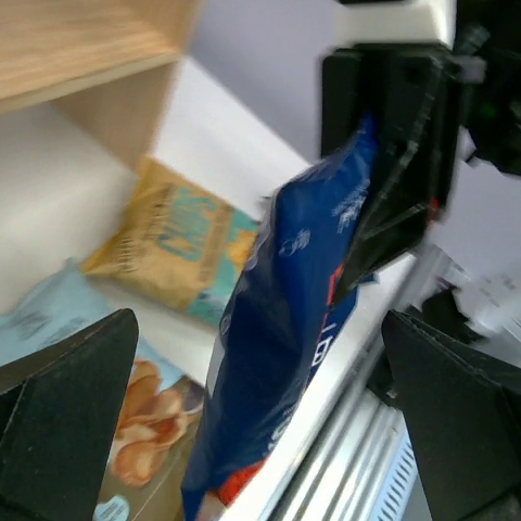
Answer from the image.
[request] Along the approach direction, how far must the gripper still advance to reach the bag at pixel (180, 246)?
[a] 5.3 cm
[b] 15.1 cm
[c] 8.9 cm
[d] 25.6 cm
[reply] d
[request] In which direction and by how much should the end effector translate sideways to align with the bag at pixel (180, 246)?
[a] 10.2 cm left
[b] 10.2 cm right
[reply] a
